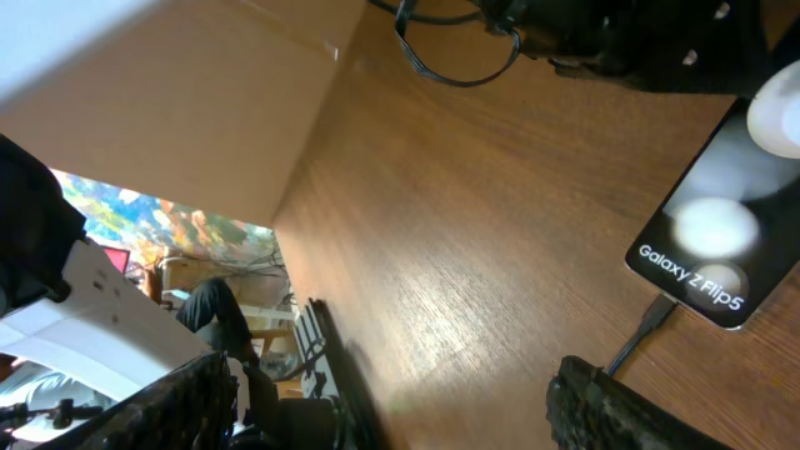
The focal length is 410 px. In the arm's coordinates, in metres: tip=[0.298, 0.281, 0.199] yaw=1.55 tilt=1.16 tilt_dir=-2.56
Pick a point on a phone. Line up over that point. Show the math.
Phone: at (715, 249)
Going straight down, the gripper lands at: (715, 395)
Error right in the picture: about 0.022 m
Error up in the picture: about 0.073 m
Picture right, in the arm's axes = (cos(yaw), sin(yaw)) = (cos(1.55), sin(1.55)) = (0.021, 1.000)
Picture up, in the arm's axes = (-sin(yaw), cos(yaw)) = (-1.000, 0.021)
Move = error right * picture right + error up * picture up = 0.022 * (0.021, 1.000) + 0.073 * (-1.000, 0.021) = (-0.073, 0.024) m
New position = tip + move = (0.298, 0.281) + (-0.073, 0.024) = (0.225, 0.305) m
Length of the move = sqrt((-0.073)^2 + 0.024^2) = 0.077 m
Lined up already (within 0.02 m)? 0.077 >= 0.02, so no
